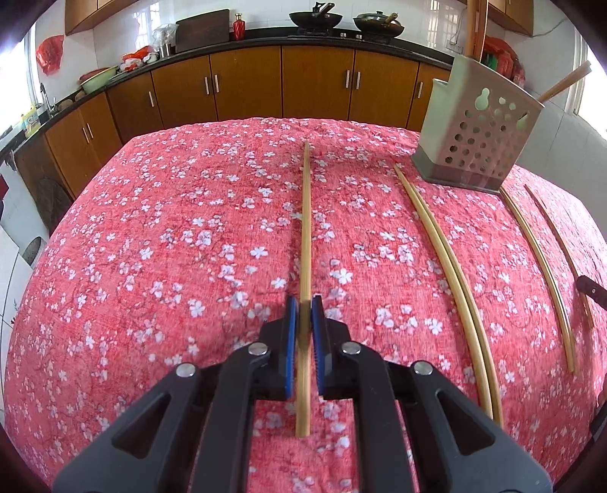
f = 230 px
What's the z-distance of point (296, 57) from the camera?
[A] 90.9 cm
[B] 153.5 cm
A
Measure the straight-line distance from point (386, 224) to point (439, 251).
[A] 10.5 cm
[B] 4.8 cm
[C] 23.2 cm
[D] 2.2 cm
B
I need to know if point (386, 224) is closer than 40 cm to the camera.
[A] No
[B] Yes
B
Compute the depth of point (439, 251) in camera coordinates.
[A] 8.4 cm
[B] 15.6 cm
B
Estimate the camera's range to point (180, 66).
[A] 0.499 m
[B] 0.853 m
B
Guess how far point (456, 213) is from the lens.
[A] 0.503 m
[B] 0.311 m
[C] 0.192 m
C
